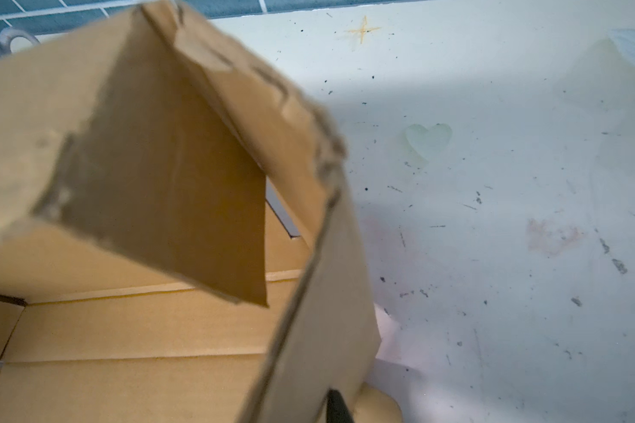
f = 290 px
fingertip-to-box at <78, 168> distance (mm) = 86
